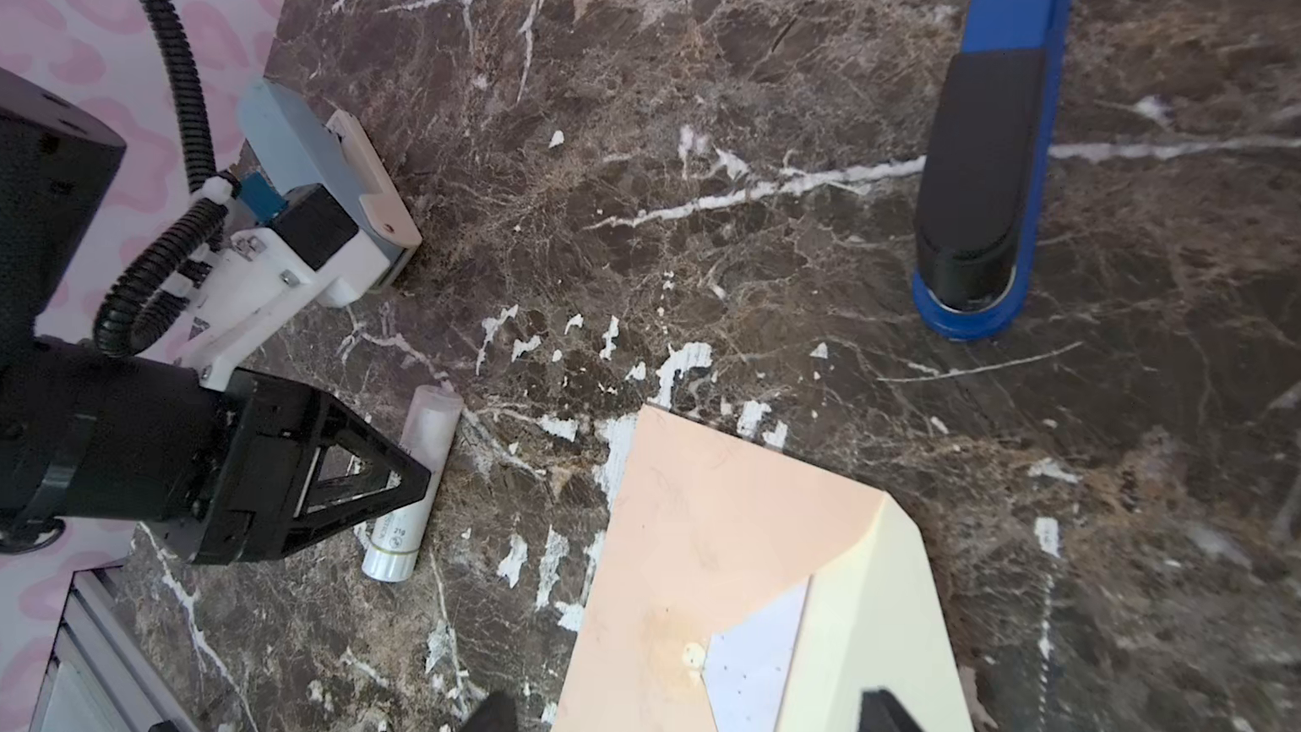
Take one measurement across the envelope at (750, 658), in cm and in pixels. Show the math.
Physical size ≈ 15.6 cm
Edges: (585, 612), (969, 720)
Size in pixels = sqrt((969 - 585)^2 + (720 - 612)^2) = 399 px
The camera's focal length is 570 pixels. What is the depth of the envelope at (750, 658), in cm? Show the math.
Depth = focal length * physical size / size in pixels = 570 * 15.6 / 399 = 22.3 cm
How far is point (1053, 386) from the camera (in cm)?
19.1
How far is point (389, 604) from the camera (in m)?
0.325
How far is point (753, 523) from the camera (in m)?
0.230
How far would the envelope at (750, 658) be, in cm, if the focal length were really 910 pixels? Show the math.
Depth = focal length * physical size / size in pixels = 910 * 15.6 / 399 = 35.6 cm
